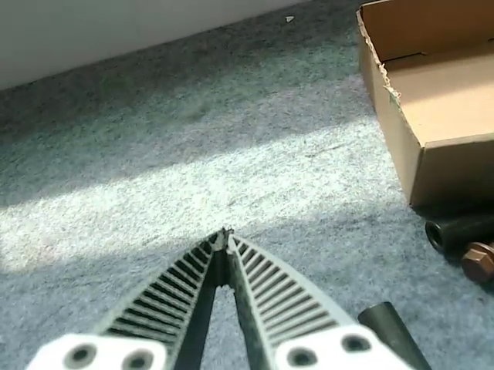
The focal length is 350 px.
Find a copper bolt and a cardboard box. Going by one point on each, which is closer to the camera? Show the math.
Copper bolt: at (477, 261), depth ≈ 16.7 cm
Cardboard box: at (428, 49), depth ≈ 28.6 cm
Depths: 16.7 < 28.6
Closer to the camera: copper bolt
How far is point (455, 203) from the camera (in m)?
0.20
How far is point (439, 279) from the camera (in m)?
0.18
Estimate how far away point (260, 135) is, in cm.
28.0
